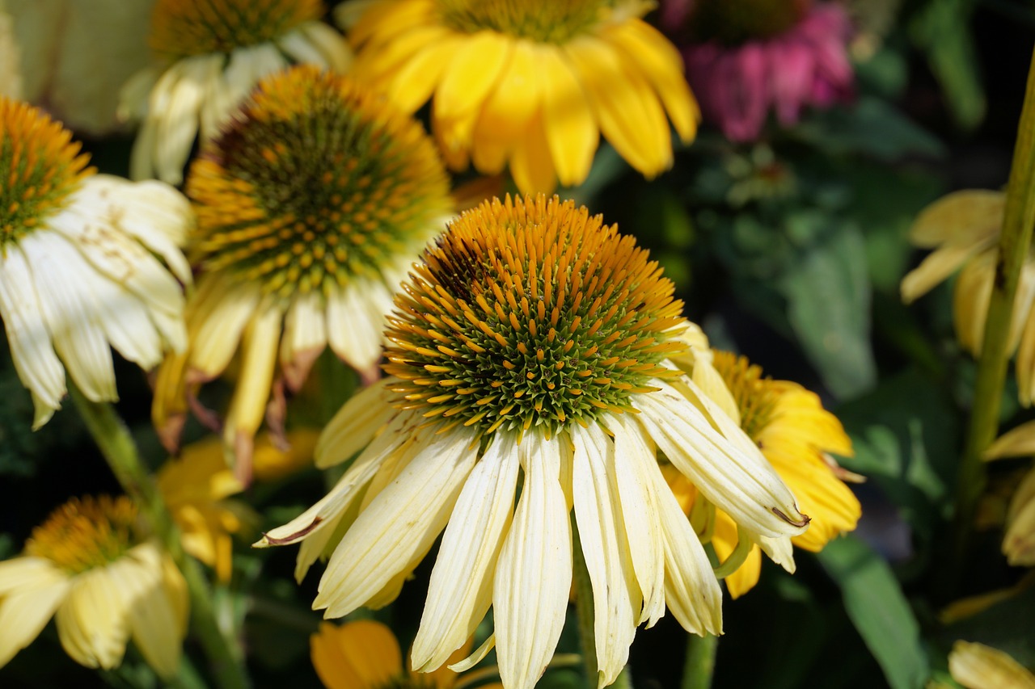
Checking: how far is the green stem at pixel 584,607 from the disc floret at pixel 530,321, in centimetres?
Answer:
3.5 centimetres.
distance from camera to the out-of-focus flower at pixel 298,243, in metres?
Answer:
0.220 metres.
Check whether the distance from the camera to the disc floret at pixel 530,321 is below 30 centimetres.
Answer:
Yep.
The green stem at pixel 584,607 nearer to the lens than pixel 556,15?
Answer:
Yep.
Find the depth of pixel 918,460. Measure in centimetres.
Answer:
24.6 centimetres.
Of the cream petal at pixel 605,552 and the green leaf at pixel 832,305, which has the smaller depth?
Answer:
The cream petal.
